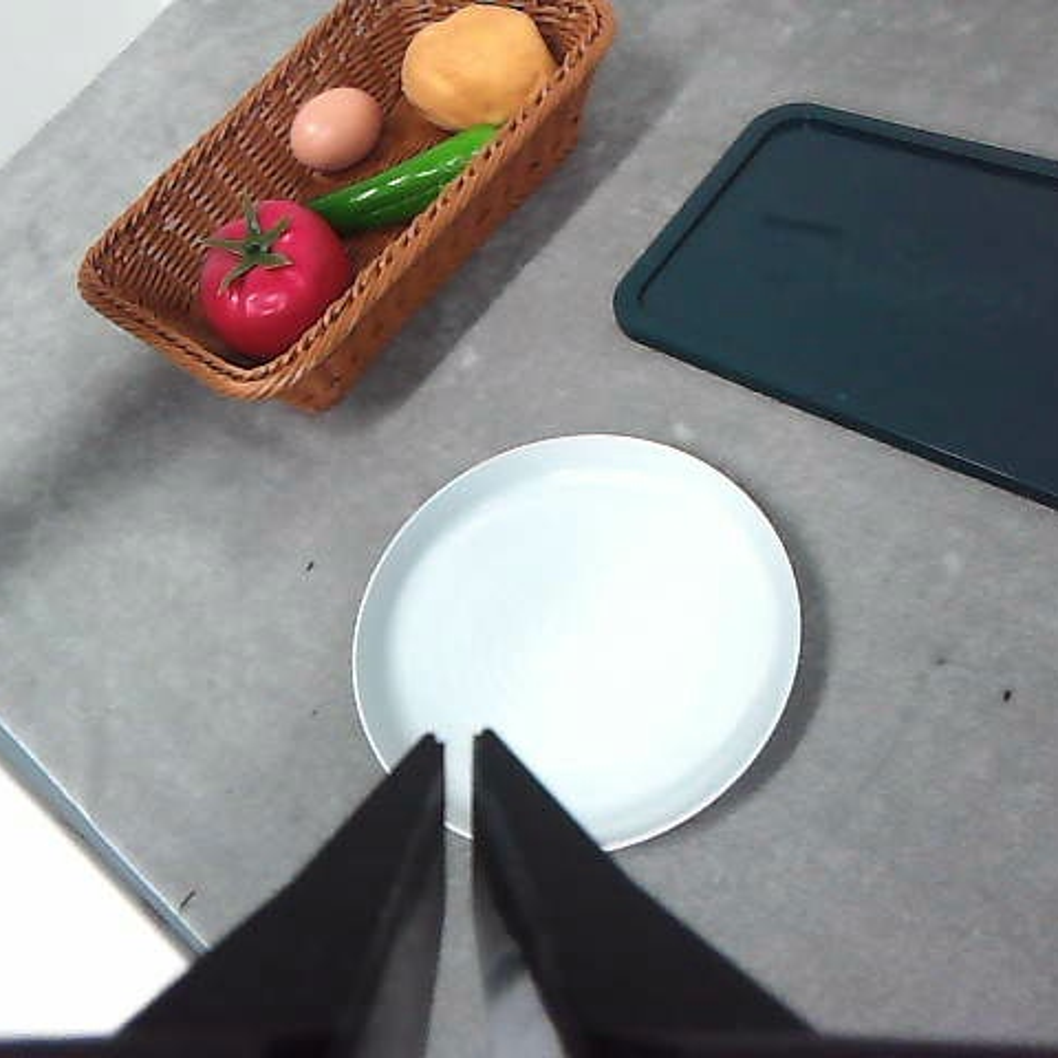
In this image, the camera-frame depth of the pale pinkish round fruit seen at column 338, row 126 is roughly 57.5cm.
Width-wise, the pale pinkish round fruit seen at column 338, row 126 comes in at 5.3cm.
